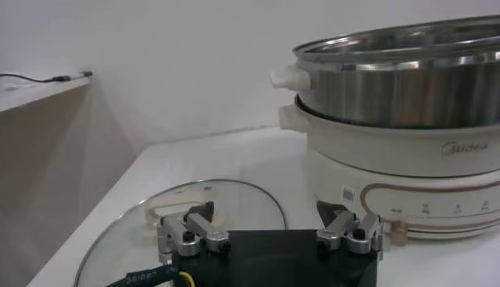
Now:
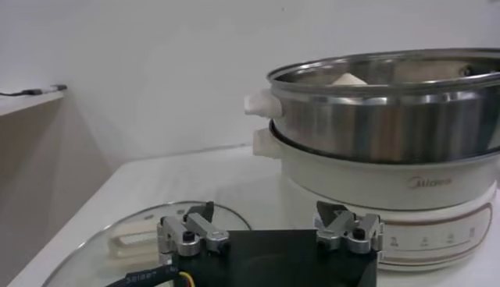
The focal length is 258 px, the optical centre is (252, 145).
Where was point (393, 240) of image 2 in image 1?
[424, 207]
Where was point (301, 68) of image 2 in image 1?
[327, 43]
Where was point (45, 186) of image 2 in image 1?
[78, 170]
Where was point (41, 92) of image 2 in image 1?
[70, 78]
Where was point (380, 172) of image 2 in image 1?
[411, 139]
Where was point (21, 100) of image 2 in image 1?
[51, 87]
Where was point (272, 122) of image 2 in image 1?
[297, 96]
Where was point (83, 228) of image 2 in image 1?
[118, 204]
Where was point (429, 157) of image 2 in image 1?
[464, 121]
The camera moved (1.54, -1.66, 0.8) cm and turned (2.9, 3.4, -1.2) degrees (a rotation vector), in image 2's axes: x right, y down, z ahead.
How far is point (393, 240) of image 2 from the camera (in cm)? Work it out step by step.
Same point in image 1: (424, 207)
Lens distortion: small
Corrected for the turn = (424, 207) rotated by (-2.9, -3.4, 1.2) degrees = (403, 222)
Parallax in y = 222 - 240 = -18 px
Pixels from centre = 222 - 145 = 77 px
Depth = (focal length * move down - pixels from centre * move ahead) / parallax = (258 * (-1.66) - 77 * 0.8) / (-18) = (-428.28 - 61.6) / (-18) = -489.88 / (-18) = 27.2 cm
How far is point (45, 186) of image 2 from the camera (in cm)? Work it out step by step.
Same point in image 1: (78, 170)
Lens distortion: small
Corrected for the turn = (78, 170) rotated by (-2.9, -3.4, 1.2) degrees = (53, 181)
Parallax in x = 53 - 45 = 8 px, too small to triangulate
Estimated depth ≈ 70.1 cm
